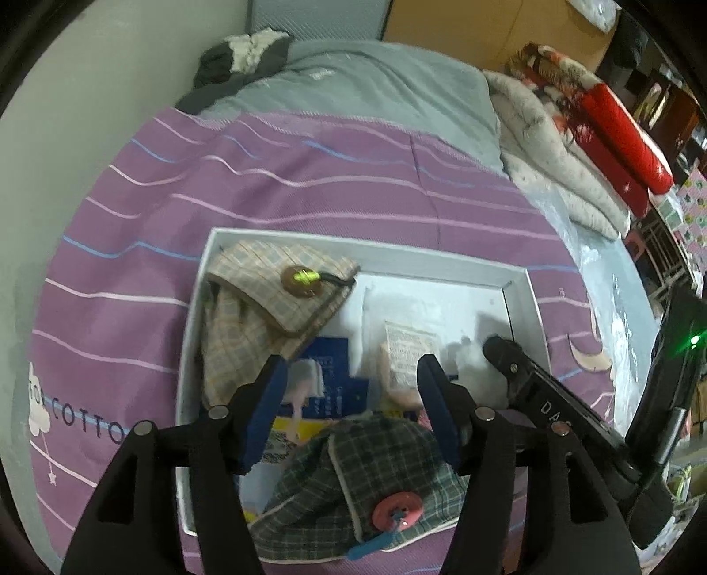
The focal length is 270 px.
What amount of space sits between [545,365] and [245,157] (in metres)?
0.316

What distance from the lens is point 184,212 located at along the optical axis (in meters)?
0.171

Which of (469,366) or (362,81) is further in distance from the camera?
(362,81)

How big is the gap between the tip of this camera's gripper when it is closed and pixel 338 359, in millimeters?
54

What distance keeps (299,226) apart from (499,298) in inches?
7.73

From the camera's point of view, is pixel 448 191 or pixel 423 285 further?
pixel 448 191

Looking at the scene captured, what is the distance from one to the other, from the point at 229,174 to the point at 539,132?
0.585m

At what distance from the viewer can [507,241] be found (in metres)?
0.243

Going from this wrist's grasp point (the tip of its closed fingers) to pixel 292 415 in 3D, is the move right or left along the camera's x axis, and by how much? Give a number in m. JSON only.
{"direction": "left", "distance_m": 0.033}

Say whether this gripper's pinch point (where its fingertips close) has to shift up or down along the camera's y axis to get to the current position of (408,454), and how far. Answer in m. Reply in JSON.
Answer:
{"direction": "down", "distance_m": 0.040}

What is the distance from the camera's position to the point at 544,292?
0.229 metres

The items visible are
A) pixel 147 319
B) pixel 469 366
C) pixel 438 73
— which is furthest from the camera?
pixel 438 73

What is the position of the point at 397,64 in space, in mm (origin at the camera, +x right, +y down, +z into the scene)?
(105, -499, 440)

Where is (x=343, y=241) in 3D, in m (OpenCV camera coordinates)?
(-0.005, -0.034, 0.185)

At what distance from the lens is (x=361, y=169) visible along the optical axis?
0.242 meters

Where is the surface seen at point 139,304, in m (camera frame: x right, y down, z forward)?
(-0.140, 0.009, 0.141)

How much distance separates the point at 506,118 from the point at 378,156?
22.15 inches

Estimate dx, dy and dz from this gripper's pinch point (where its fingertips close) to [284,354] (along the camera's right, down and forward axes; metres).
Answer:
(-0.036, 0.000, 0.012)

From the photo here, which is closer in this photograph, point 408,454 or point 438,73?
point 408,454

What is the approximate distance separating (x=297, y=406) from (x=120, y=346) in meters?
0.122

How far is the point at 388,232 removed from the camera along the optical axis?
0.218 metres

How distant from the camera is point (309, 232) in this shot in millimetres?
210

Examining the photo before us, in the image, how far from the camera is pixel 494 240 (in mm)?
239

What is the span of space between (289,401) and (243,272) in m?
0.080

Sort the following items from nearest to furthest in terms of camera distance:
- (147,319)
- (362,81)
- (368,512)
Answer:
(368,512) → (147,319) → (362,81)

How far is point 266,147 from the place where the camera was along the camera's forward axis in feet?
0.743

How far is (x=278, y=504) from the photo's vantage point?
0.098 m
